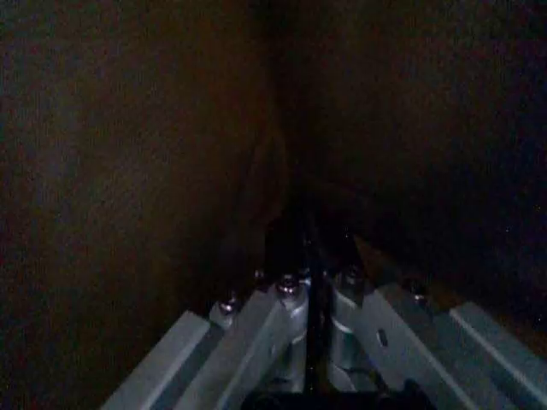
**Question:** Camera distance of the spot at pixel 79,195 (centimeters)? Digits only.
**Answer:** 10.5

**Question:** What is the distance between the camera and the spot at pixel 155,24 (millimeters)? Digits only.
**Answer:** 107

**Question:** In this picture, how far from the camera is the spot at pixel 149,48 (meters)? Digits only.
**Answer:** 0.107

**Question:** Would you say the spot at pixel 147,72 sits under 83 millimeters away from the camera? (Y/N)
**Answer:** N

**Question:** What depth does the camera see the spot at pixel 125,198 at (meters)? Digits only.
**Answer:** 0.114

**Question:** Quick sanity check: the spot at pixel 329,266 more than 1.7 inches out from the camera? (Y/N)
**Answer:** Y

